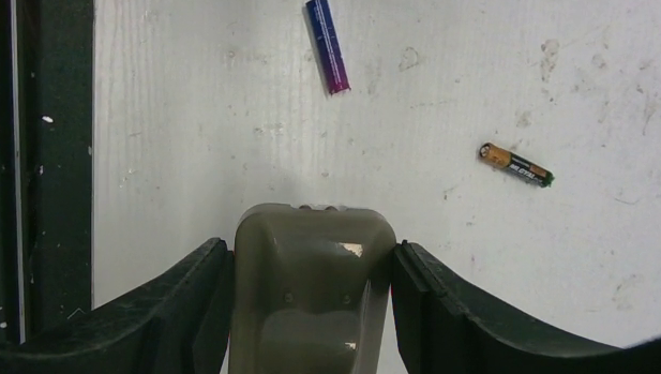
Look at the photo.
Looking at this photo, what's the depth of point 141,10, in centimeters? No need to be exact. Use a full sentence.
Measured from the camera, point 141,10 is 20 cm away.
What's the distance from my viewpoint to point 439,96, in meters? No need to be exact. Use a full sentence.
Looking through the camera, point 439,96 is about 0.24 m away.
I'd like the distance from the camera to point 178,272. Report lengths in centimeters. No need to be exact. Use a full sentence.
Seen from the camera, point 178,272 lies at a depth of 11 cm.
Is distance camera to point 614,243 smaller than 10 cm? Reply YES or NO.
NO
